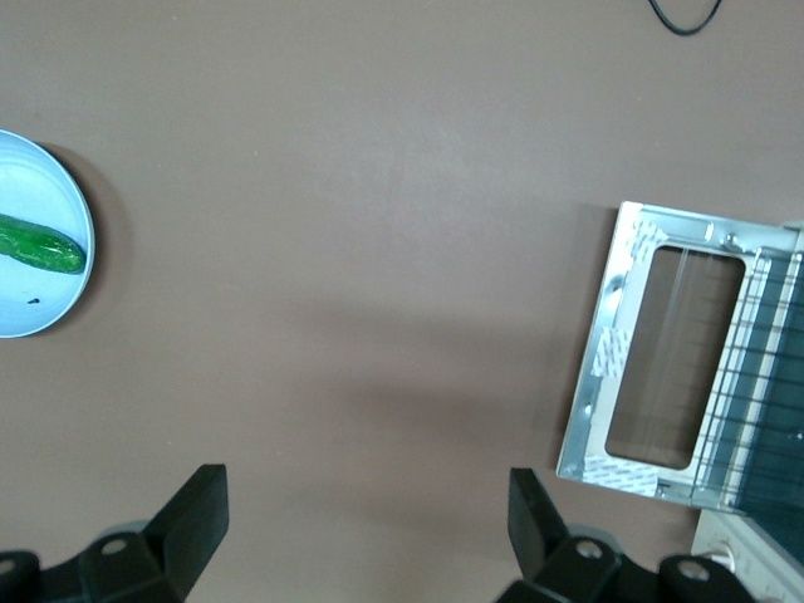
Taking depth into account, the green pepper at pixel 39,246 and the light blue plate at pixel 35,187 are 75 mm apart.
